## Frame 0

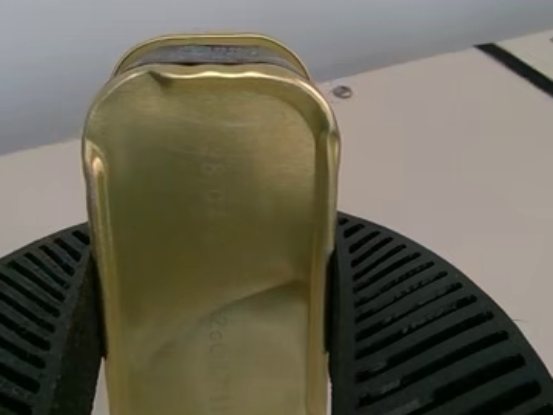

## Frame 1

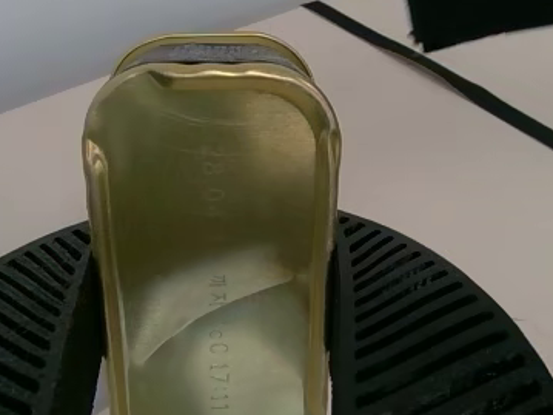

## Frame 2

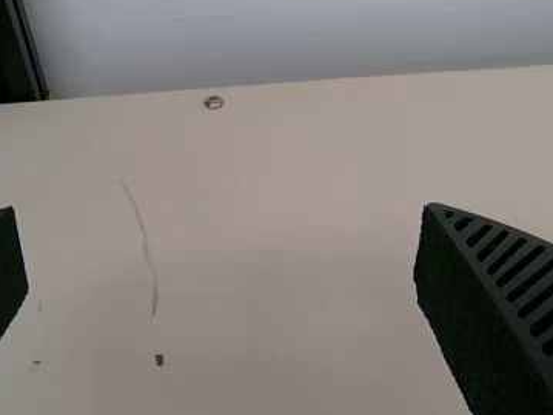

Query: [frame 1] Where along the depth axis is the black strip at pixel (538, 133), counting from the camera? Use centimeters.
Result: 48.9
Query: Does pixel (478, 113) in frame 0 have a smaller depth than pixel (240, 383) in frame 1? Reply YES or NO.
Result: NO
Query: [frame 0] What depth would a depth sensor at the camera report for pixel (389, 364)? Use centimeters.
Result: 9.0
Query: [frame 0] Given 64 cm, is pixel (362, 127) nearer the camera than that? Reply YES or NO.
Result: YES
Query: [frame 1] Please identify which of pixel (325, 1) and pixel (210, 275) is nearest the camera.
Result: pixel (210, 275)
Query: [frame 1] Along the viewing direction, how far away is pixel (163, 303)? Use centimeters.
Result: 11.5
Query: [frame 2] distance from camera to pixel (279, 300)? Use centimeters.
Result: 31.6
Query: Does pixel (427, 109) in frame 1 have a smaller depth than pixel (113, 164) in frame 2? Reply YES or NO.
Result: NO
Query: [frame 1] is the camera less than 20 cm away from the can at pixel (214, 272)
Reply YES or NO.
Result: YES
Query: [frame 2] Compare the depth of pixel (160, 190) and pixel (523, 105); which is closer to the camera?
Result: pixel (160, 190)
